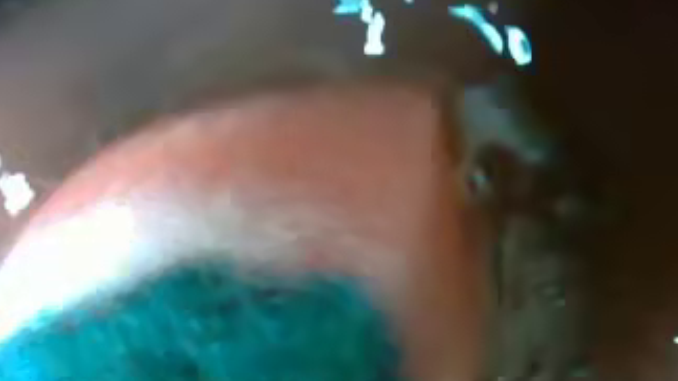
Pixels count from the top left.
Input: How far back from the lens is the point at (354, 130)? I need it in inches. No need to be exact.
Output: 3 in
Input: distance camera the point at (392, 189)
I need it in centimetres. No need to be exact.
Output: 8 cm
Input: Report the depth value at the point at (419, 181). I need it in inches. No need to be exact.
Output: 3 in
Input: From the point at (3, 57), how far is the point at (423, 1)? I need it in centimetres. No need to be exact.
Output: 5 cm
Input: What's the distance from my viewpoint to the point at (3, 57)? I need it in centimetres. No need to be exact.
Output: 8 cm
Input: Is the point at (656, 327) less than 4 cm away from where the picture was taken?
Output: No
